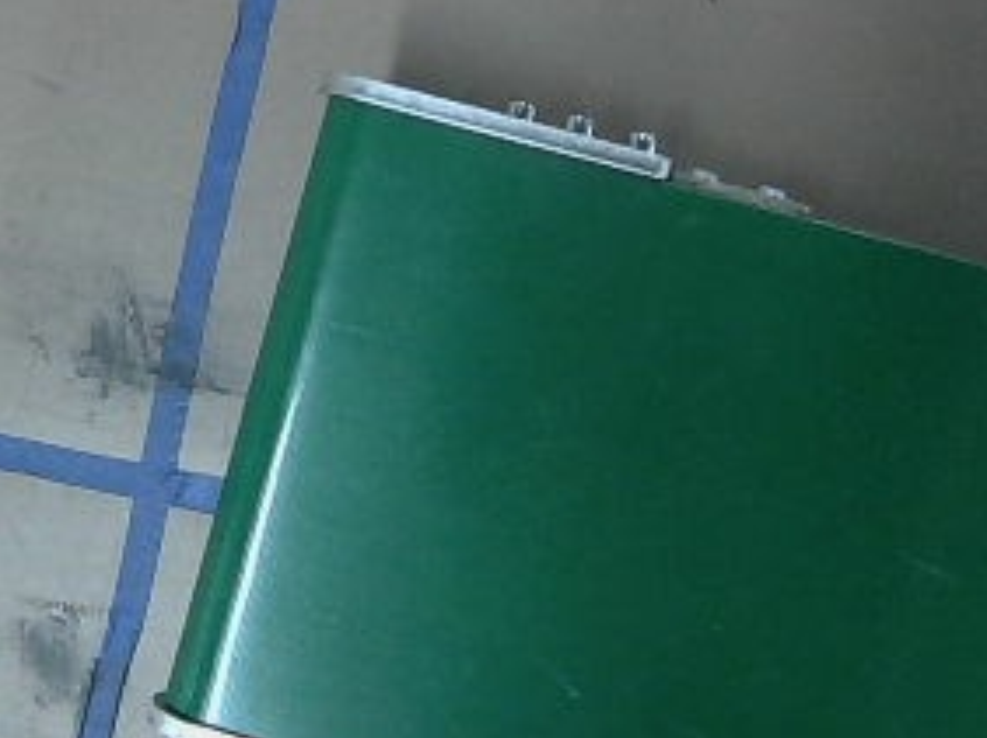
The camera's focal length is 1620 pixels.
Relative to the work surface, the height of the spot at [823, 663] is 0.07 m.
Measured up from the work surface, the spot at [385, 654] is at 0.07 m.
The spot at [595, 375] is 0.07 m above the work surface.
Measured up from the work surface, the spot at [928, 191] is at 0.00 m.
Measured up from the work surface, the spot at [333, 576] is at 0.07 m.
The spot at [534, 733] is 0.07 m above the work surface.
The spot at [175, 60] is 0.00 m above the work surface.
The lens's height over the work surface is 0.45 m.
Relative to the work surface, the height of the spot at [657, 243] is 0.07 m.
